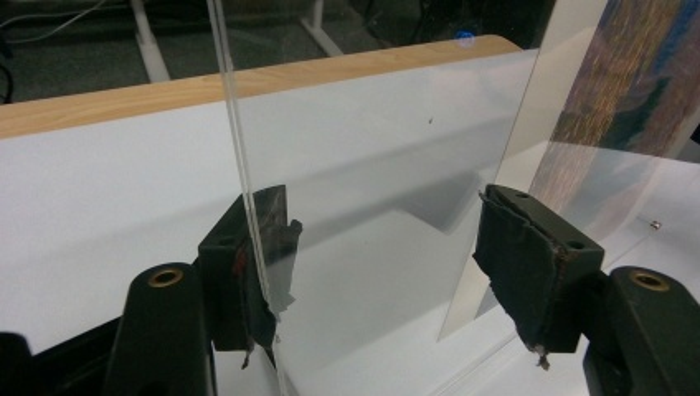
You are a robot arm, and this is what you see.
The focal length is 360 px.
Prompt: Find which of the point at (65, 124) and the point at (448, 197) lies farther from the camera.
Response: the point at (65, 124)

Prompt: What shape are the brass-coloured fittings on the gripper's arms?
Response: Round, like small rings

Prompt: Which one is less deep in the scene, the point at (657, 89) or the point at (104, 307)?
Response: the point at (657, 89)

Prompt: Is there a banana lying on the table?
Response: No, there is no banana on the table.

Prompt: Which one is more distant from the lens: the point at (486, 154) or the point at (674, 225)?
Response: the point at (674, 225)

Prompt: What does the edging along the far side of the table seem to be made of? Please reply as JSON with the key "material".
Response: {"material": "wood"}

Prompt: The small screw @ (654, 223) — depth?
Response: roughly 318 millimetres

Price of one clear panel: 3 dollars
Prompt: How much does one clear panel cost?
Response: One clear panel costs 3 dollars.

